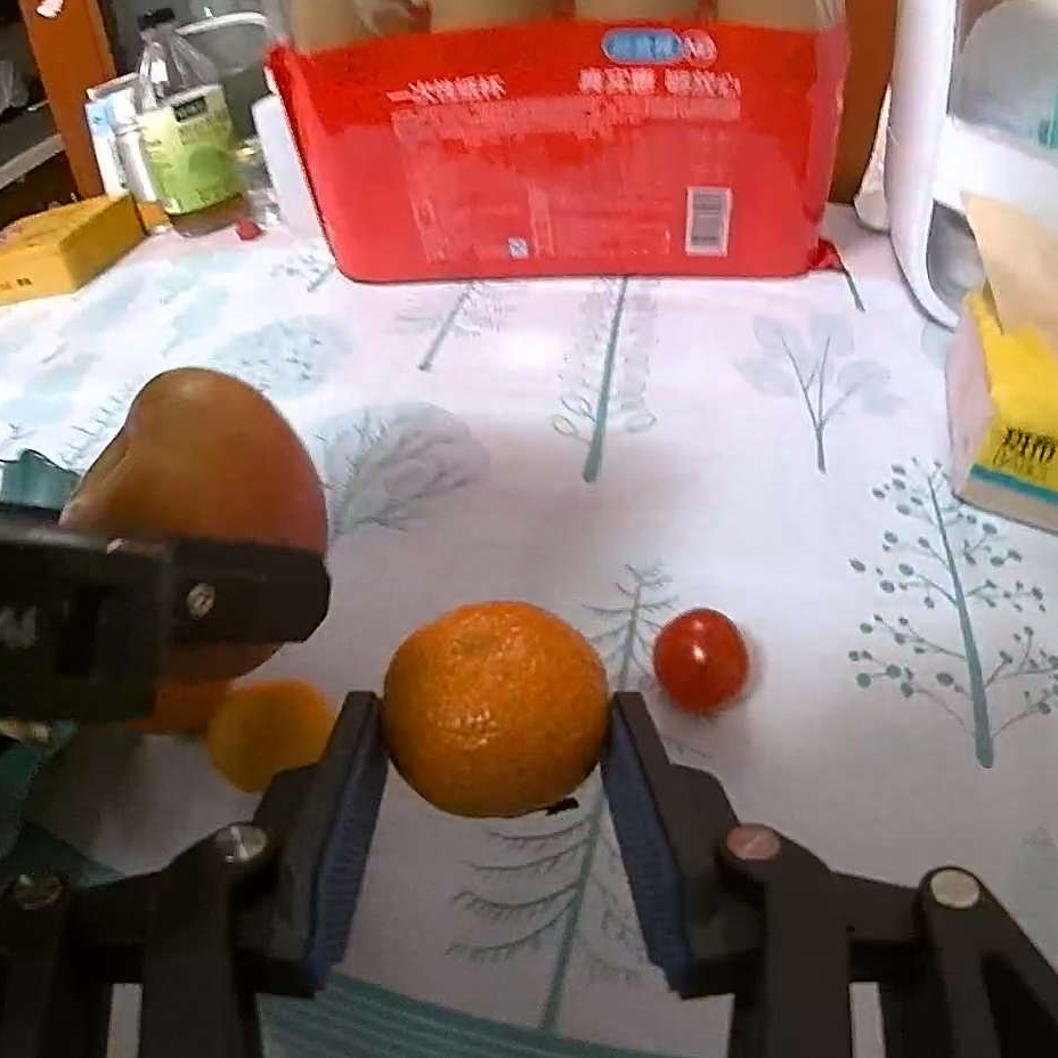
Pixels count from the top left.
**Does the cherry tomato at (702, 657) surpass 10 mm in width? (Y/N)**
Y

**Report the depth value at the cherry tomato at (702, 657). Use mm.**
177 mm

